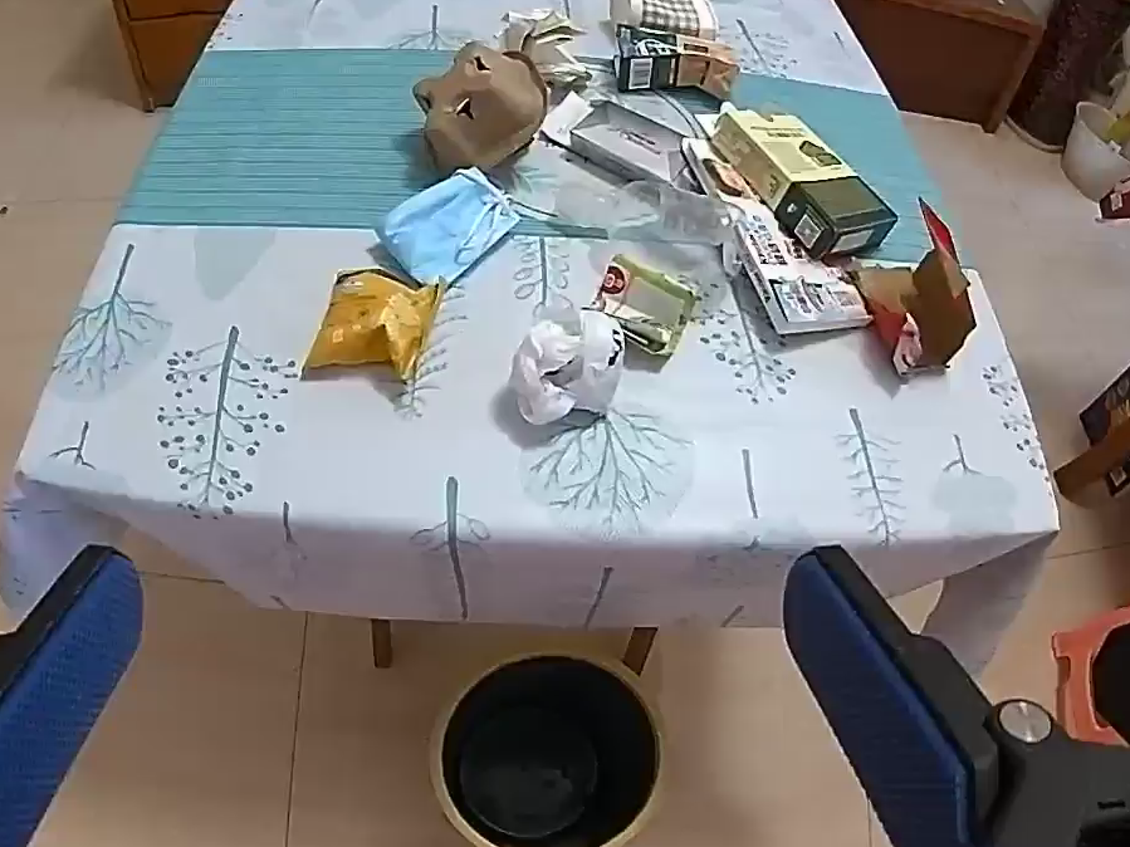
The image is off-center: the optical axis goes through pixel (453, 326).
- Determine the vector, in cm, from the camera's origin to the blue mask, with components along x right, y down, z forward.
= (-0.5, -7.1, 49.7)
- Determine the vector, in cm, from the camera's origin to the yellow packet, with components along x right, y down, z forward.
= (-4.9, -0.7, 43.1)
